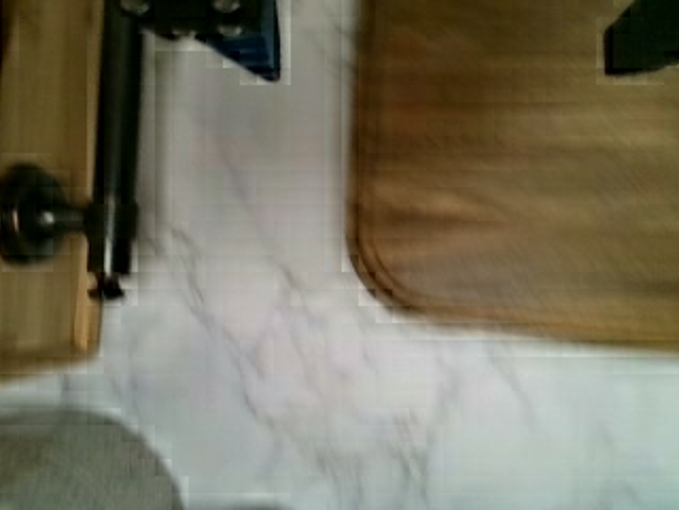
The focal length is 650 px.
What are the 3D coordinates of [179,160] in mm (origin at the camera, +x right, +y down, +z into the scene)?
(-101, -59, 407)

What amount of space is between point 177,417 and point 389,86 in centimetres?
23.6

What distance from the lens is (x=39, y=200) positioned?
0.312m

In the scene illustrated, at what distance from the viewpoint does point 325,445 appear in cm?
38.8

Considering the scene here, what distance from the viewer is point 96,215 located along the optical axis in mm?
313

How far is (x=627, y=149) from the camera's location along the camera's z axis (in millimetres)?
361

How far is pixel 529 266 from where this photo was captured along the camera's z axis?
366 millimetres

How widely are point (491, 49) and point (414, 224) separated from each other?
4.19 inches

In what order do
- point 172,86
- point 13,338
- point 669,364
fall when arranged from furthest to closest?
point 172,86
point 669,364
point 13,338

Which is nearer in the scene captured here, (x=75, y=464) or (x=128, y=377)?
(x=75, y=464)

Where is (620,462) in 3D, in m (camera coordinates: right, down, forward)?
(0.154, 0.113, 0.369)

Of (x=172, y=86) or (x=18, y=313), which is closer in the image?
(x=18, y=313)

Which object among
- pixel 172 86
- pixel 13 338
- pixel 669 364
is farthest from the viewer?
pixel 172 86

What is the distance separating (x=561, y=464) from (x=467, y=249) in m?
0.130

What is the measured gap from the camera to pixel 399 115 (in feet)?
1.238

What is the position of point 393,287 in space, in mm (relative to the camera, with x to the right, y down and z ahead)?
(31, 19, 375)

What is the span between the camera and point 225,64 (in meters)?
0.405

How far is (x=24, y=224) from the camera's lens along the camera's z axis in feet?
0.998

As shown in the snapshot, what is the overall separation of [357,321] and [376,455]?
3.07 inches

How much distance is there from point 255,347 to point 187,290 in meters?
0.056

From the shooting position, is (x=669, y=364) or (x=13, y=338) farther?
(x=669, y=364)

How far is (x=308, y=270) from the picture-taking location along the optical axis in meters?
0.393
